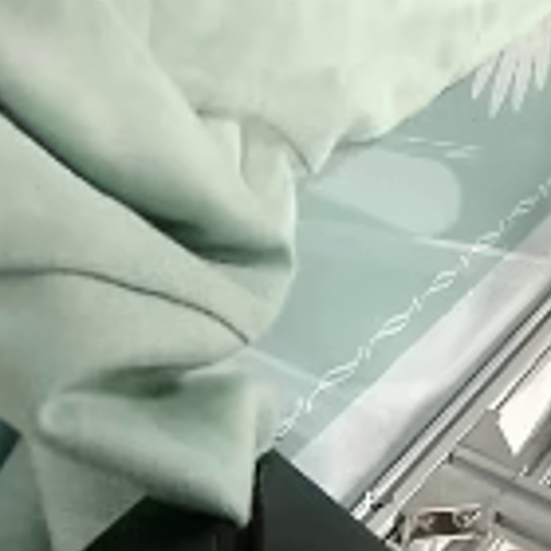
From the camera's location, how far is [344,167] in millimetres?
263

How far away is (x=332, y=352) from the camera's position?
296 mm

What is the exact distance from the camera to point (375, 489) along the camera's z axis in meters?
0.359

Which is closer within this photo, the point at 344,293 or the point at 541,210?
the point at 344,293

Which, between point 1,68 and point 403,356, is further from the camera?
point 403,356

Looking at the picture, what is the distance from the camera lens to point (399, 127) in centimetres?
28.0

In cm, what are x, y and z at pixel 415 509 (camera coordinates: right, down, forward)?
(5.4, 9.0, 36.0)

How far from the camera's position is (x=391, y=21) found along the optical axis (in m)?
0.244

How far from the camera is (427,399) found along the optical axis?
379 millimetres

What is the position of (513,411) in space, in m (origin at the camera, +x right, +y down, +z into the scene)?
(0.119, 0.068, 0.472)

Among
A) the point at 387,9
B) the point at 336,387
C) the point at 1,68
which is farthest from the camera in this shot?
the point at 336,387

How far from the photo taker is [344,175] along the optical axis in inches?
10.41

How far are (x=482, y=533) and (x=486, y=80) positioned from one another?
171 mm

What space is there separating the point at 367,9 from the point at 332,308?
0.092 metres

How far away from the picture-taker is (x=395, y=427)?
0.361 m

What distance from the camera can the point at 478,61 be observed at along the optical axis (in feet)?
0.976

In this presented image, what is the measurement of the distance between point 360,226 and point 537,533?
0.155m

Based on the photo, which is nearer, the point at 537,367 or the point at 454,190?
the point at 454,190

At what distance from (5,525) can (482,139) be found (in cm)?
21.7

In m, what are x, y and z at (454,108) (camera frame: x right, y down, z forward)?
(0.057, -0.054, 0.308)

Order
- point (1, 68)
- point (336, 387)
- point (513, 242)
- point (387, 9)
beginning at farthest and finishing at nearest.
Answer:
point (513, 242)
point (336, 387)
point (387, 9)
point (1, 68)

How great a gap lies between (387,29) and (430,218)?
0.306 feet
